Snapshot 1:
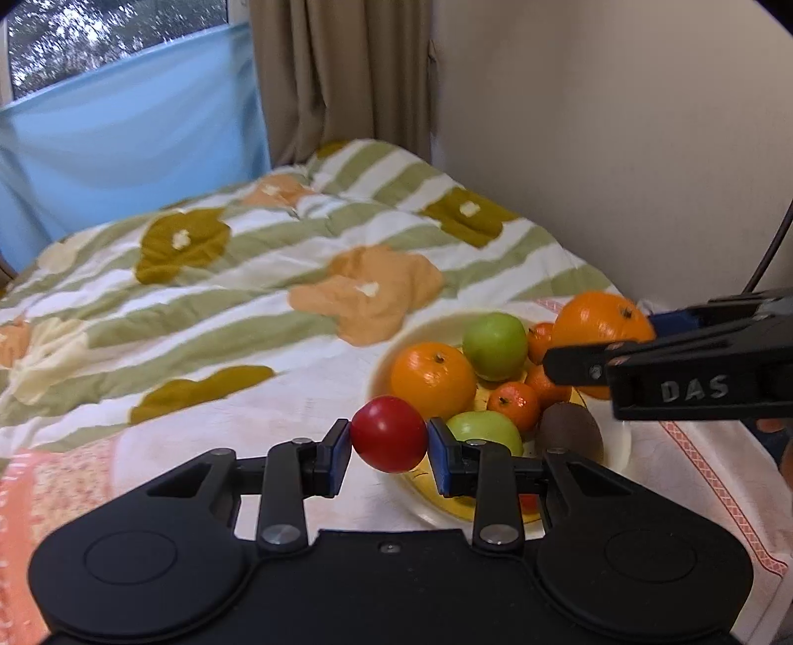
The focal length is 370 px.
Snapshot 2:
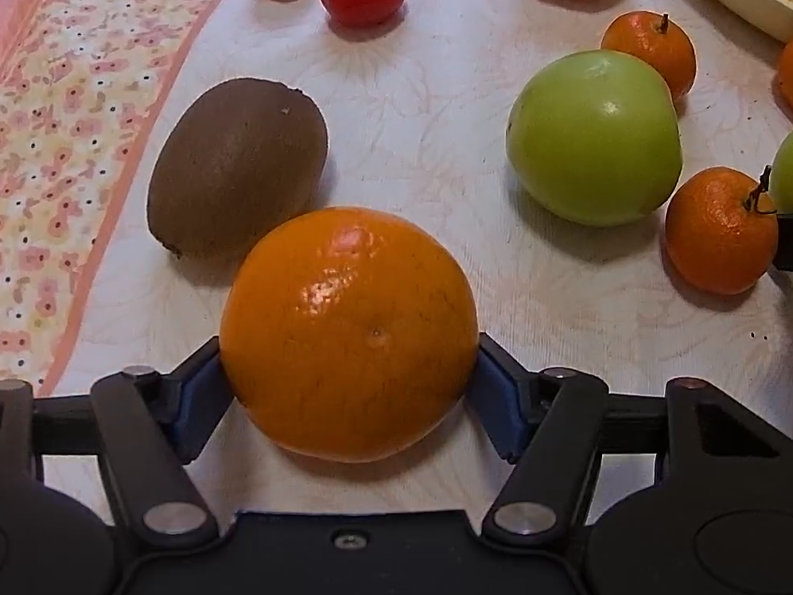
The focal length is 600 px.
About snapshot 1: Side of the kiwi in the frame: right.
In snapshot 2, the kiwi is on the left.
